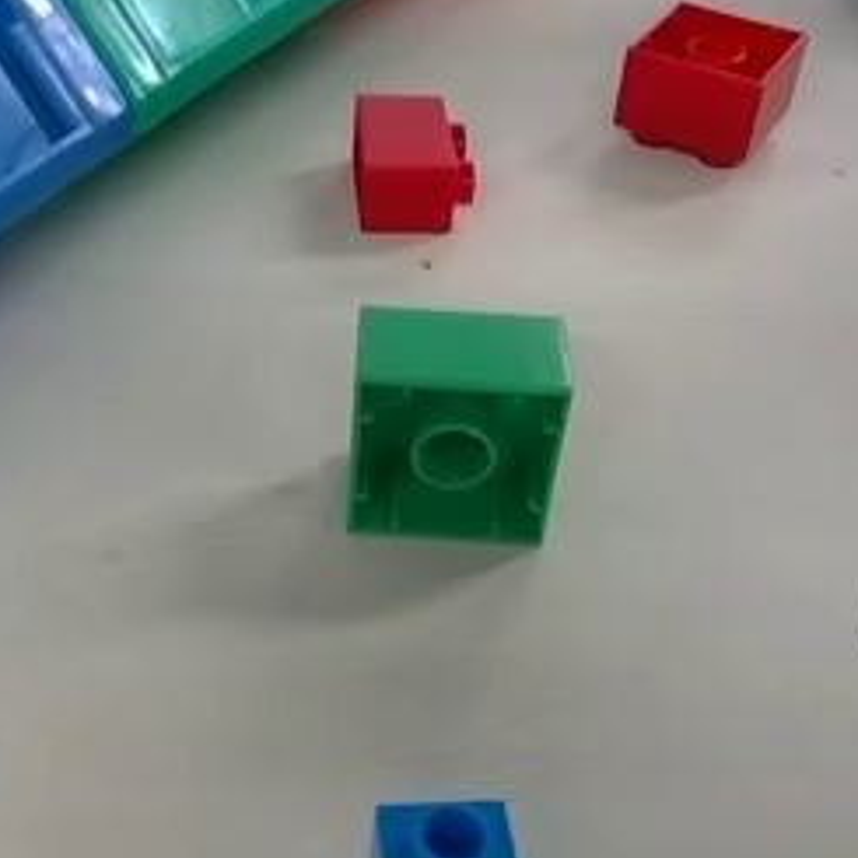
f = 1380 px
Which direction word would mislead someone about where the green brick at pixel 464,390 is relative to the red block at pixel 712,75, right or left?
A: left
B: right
B
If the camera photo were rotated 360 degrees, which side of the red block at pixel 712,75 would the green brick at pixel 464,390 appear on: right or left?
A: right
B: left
B
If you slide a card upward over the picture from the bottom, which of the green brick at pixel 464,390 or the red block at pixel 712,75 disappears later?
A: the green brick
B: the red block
B
